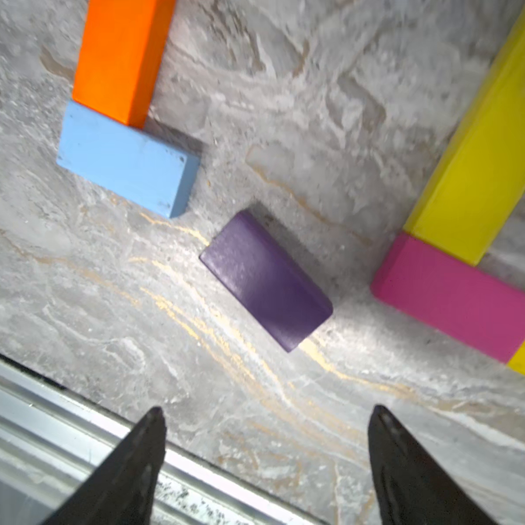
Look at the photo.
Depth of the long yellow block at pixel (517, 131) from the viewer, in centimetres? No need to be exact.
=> 11 cm
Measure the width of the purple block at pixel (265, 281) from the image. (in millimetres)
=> 30 mm
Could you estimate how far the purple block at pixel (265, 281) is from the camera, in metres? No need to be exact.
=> 0.13 m
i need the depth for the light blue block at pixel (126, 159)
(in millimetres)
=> 132 mm
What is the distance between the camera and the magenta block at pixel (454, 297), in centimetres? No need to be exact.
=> 12 cm
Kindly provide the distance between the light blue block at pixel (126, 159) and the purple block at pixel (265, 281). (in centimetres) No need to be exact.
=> 8 cm
